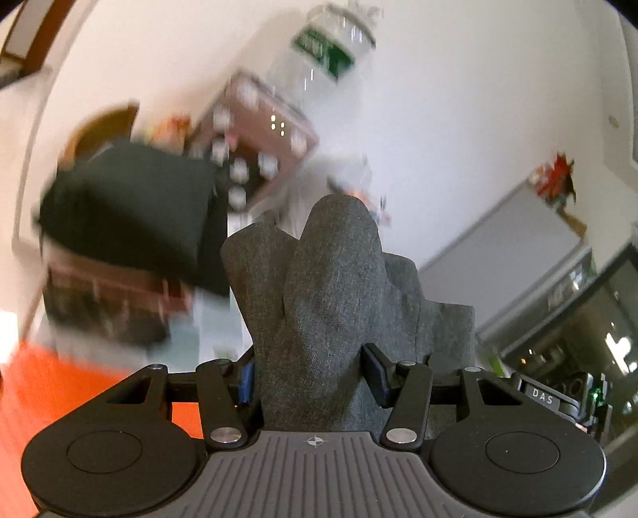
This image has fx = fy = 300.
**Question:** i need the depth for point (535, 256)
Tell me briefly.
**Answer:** The camera is separated from point (535, 256) by 1158 mm.

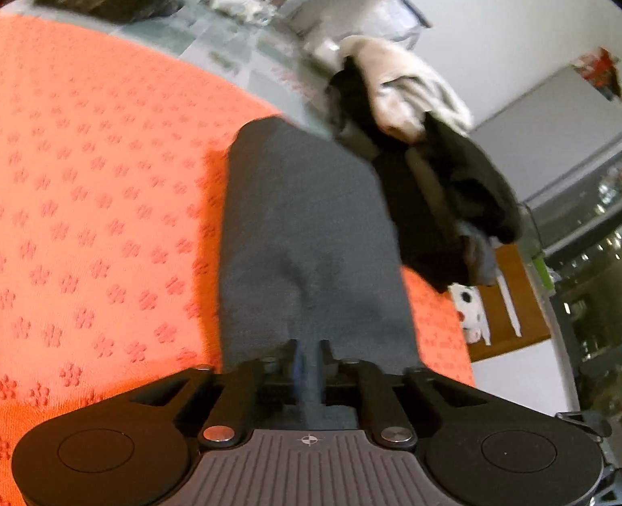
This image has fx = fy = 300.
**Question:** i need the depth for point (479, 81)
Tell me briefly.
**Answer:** The camera is separated from point (479, 81) by 1038 mm.

